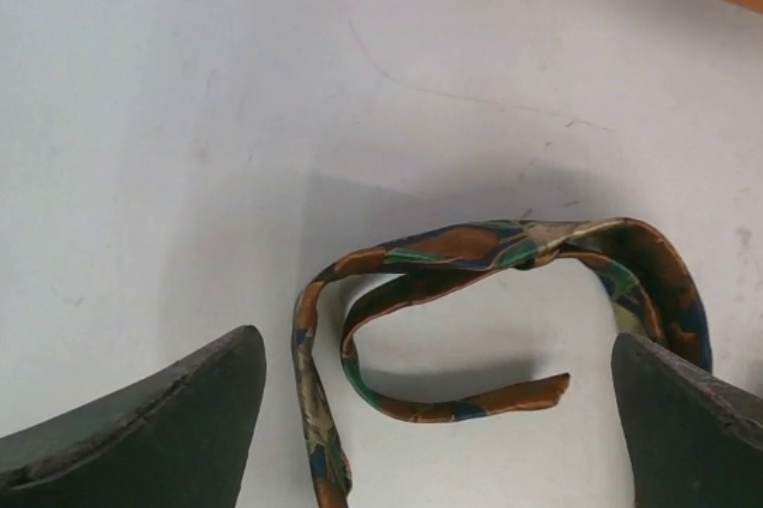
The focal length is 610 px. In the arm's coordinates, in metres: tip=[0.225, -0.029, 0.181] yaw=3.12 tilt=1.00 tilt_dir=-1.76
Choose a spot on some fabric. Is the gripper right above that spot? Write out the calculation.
Fabric: pixel (444, 258)
Spot straight below the gripper: (354, 341)
Offset right in the image ≈ 0.035 m
Offset up in the image ≈ 0.038 m
Image right, in the arm's axes = (cos(yaw), sin(yaw)) = (cos(3.12), sin(3.12)) = (-1.000, 0.022)
Image up, in the arm's axes = (-sin(yaw), cos(yaw)) = (-0.022, -1.000)
Move = offset right × image right + offset up × image up = 0.035 × (-1.000, 0.022) + 0.038 × (-0.022, -1.000) = (-0.036, -0.037) m
Target = tip + move = (0.225, -0.029) + (-0.036, -0.037) = (0.189, -0.066) m
Length of the move = √((-0.036)² + (-0.037)²) = 0.052 m
Lined up (within 0.02 m)? 0.052 ≥ 0.02, so no
